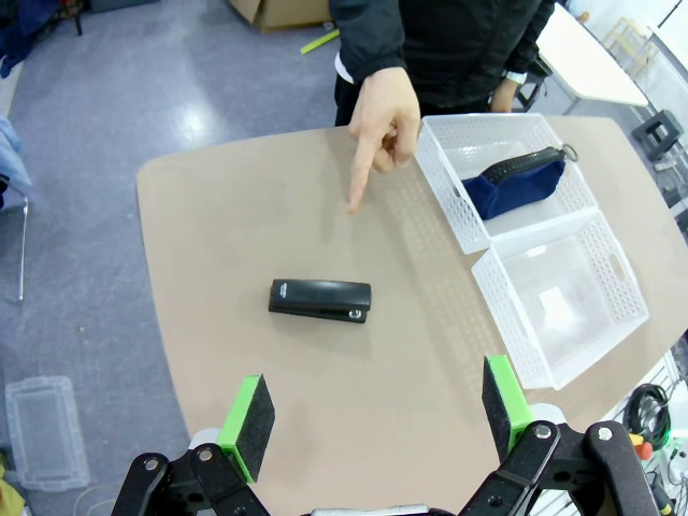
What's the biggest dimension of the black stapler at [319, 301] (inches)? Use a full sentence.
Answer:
Measured end to end, the black stapler at [319, 301] is approximately 4.4 in.
